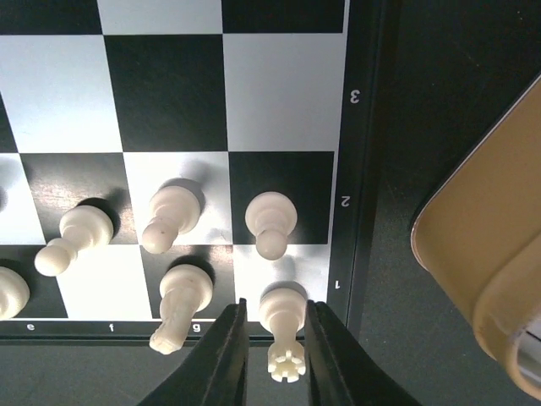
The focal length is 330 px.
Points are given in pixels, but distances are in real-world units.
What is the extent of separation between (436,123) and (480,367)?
0.121 m

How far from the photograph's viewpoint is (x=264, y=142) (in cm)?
9.7

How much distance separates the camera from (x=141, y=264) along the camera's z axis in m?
0.113

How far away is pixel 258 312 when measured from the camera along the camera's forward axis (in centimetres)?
11.9

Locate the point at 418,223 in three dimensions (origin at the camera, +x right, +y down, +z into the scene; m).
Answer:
(0.056, 0.007, 0.122)

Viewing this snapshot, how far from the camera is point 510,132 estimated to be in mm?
102

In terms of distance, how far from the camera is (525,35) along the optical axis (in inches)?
3.93

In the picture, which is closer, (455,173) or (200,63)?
(200,63)

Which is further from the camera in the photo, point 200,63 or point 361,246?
point 361,246

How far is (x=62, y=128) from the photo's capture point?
0.095m

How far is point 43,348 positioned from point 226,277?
4.06 inches

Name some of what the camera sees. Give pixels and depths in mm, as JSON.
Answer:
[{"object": "white rook", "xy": [285, 338], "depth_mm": 102}, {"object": "board", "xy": [279, 85], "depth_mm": 91}]

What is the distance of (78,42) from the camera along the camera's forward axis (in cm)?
8.6

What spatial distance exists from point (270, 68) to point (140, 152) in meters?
0.045

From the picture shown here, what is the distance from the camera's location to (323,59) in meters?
0.089

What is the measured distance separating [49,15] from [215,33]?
1.68 inches

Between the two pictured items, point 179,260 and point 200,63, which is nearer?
point 200,63

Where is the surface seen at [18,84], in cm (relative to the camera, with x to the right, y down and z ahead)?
(-6.9, -3.3, 9.0)
